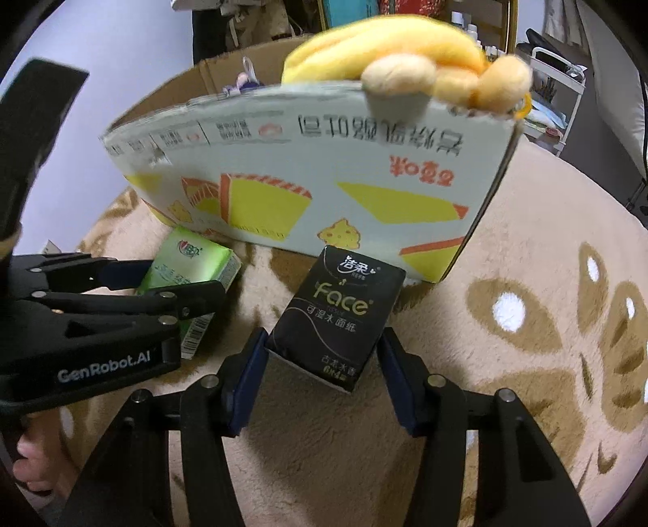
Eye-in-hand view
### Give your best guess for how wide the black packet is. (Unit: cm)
4.1 centimeters.

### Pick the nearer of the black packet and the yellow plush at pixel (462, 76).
The yellow plush.

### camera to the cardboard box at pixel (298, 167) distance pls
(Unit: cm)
9.2 centimeters.

